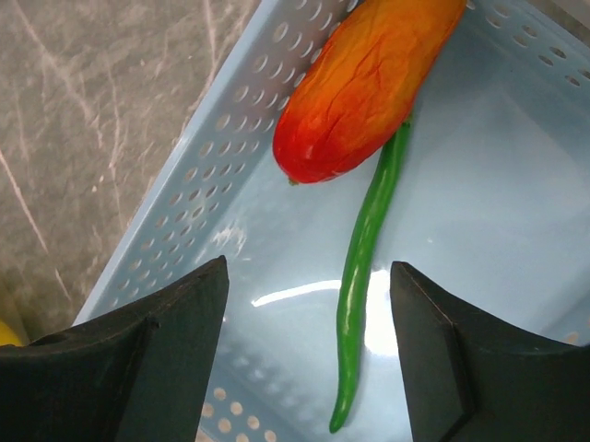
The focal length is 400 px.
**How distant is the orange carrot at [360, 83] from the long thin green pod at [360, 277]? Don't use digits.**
Eleven centimetres.

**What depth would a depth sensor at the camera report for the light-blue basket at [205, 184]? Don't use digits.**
Twenty-one centimetres.

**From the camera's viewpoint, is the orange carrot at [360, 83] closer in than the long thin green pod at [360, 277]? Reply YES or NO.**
YES.

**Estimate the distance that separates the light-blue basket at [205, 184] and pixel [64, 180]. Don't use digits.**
Sixteen centimetres.

